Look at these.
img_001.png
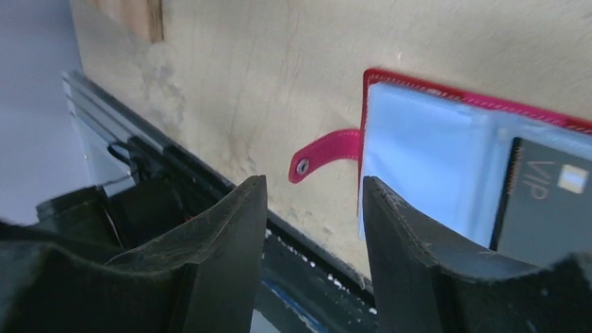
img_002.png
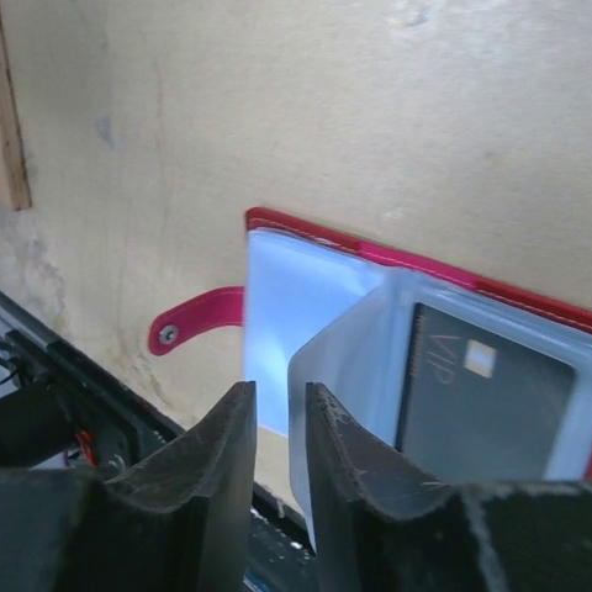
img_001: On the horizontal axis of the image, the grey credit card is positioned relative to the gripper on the right.
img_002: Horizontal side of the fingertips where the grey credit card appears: right
